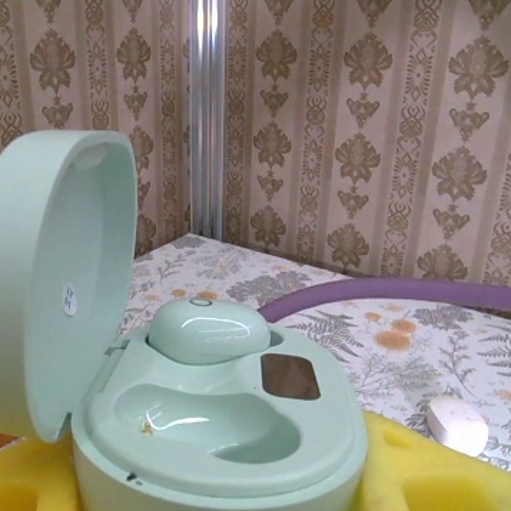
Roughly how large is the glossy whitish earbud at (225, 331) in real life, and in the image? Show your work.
Real size ≈ 2.0 cm
Edges: (149, 331), (269, 331)
Size in the image = 269 − 149 = 120 px
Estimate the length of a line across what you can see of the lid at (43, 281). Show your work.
Real size ≈ 3.7 cm
Edges: (26, 434), (61, 130)
Size in the image = √((61 − 26)² + (434 − 130)²) = 306 px
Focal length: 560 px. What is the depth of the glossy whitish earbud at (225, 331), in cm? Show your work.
Depth = focal length × real size / size in the image = 560 × 2.0 / 120 = 9.3 cm
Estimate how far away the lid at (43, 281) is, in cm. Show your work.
Depth = focal length × real size / size in the image = 560 × 3.7 / 306 = 6.8 cm
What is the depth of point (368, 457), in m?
0.07
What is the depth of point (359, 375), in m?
0.58
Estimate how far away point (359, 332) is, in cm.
65.9
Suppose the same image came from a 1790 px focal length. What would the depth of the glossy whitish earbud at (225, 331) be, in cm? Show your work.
Depth = focal length × real size / size in the image = 1790 × 2.0 / 120 = 29.8 cm
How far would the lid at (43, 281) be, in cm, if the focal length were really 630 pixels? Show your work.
Depth = focal length × real size / size in the image = 630 × 3.7 / 306 = 7.6 cm
